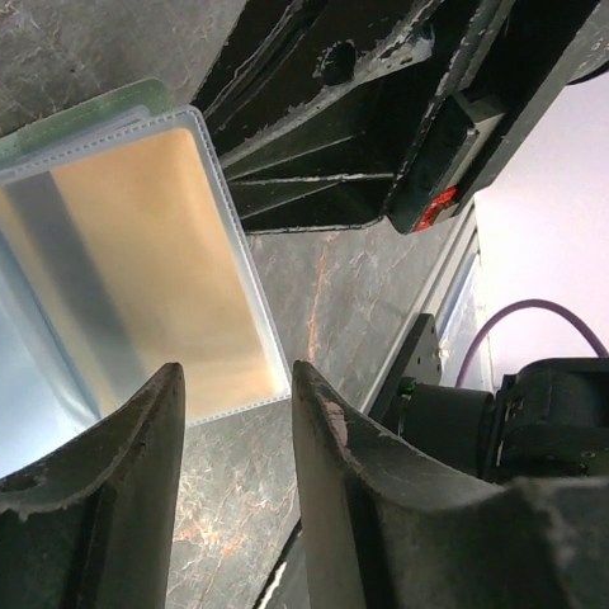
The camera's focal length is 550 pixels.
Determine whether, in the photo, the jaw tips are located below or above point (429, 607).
Above.
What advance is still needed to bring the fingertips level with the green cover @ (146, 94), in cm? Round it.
9 cm forward.
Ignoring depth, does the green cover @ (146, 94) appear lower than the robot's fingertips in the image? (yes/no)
No.
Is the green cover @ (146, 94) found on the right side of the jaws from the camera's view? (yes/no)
No
